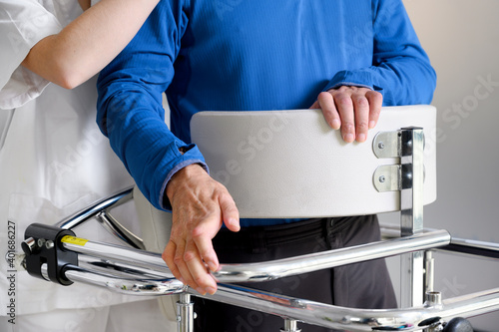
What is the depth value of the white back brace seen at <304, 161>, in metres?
1.269 m
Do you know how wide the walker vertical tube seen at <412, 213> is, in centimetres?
3.3 cm
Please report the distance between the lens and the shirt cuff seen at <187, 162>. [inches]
49.8 in
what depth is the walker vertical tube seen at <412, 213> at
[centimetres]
134.3 cm
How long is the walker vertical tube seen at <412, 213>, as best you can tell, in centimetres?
26.9 cm
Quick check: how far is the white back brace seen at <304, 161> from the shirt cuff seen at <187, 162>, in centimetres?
16.9 cm
